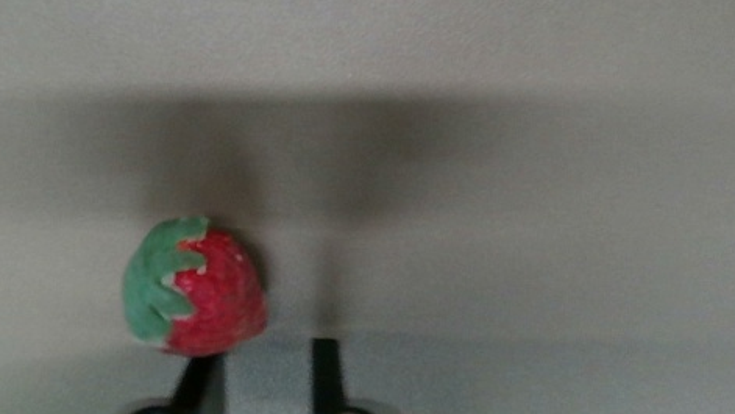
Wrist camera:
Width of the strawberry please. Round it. My estimate is 0.03m.
